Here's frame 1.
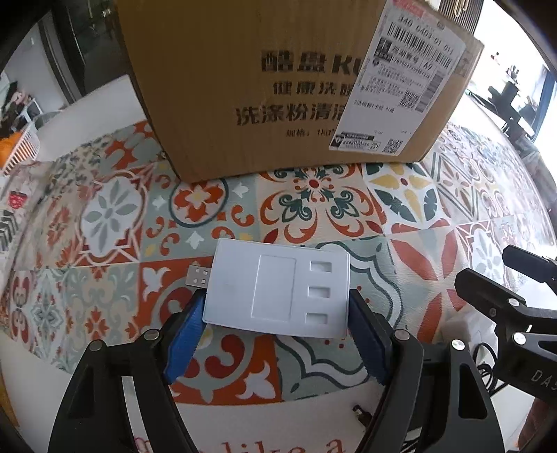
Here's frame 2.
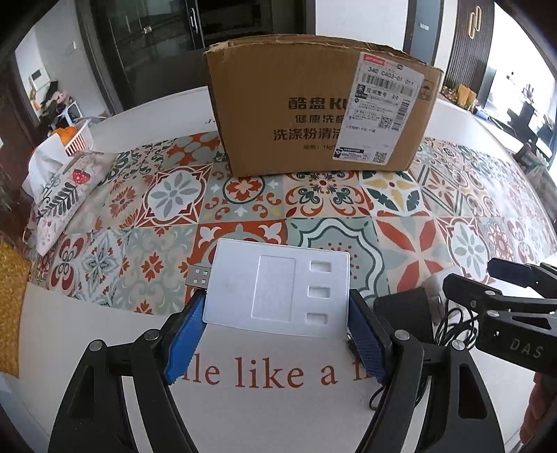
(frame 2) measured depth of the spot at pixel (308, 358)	15 centimeters.
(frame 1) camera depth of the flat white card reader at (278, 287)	11 centimeters.
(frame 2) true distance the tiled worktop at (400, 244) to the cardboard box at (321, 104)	16 centimeters.
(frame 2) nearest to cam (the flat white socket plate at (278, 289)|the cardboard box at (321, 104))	The flat white socket plate.
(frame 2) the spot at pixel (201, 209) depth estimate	23 centimeters.
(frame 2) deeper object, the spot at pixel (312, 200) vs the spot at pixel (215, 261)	The spot at pixel (312, 200).
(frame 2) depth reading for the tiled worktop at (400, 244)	19 centimeters.
